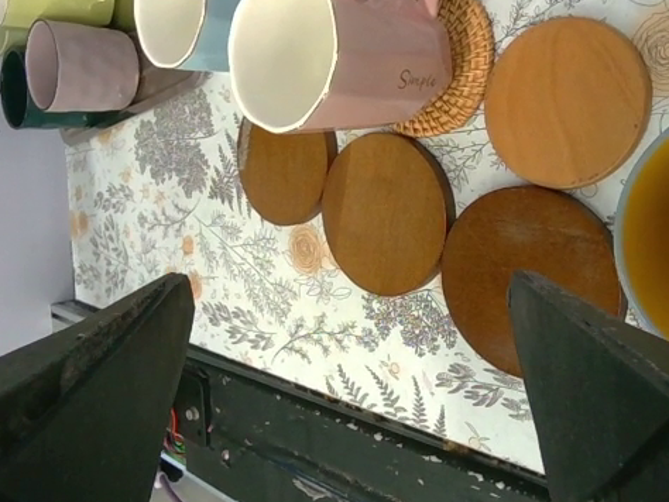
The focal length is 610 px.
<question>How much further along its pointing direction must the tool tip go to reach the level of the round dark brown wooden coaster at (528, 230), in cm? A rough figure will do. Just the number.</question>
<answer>12</answer>
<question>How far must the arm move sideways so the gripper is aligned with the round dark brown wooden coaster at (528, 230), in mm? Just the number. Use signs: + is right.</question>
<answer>97</answer>
